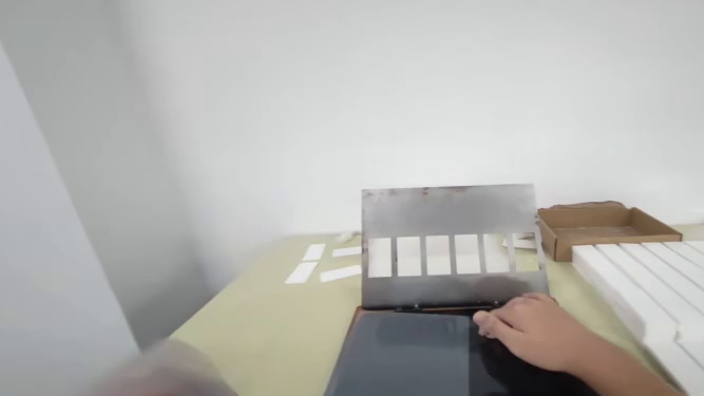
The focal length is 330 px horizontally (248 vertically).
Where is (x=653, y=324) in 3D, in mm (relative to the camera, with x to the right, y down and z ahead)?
(381, 222, 377)

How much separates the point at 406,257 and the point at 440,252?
0.054 m

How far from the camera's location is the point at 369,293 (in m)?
0.559

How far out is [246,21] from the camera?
83.1 cm

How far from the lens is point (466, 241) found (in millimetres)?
524

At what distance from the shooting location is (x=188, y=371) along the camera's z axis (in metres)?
0.229

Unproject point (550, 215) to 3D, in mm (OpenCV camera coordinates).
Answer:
(451, 62, 701)

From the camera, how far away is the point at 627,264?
0.493m

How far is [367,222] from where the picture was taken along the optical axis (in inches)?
22.49

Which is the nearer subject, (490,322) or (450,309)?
(490,322)

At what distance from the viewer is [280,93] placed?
3.020 feet

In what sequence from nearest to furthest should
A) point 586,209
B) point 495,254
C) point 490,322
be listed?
point 490,322 < point 495,254 < point 586,209

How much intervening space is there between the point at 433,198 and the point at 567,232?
41.4 centimetres

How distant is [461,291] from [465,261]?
0.059 m

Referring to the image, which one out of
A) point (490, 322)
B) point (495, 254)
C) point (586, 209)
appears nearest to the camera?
point (490, 322)

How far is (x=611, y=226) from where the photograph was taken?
708mm

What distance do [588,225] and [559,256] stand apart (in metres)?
0.185

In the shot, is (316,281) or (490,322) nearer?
(490,322)

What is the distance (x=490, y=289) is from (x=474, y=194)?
0.641 ft

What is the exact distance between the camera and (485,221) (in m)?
0.514

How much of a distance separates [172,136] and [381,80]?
618 millimetres

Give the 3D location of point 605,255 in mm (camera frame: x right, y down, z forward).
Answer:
(445, 144, 528)
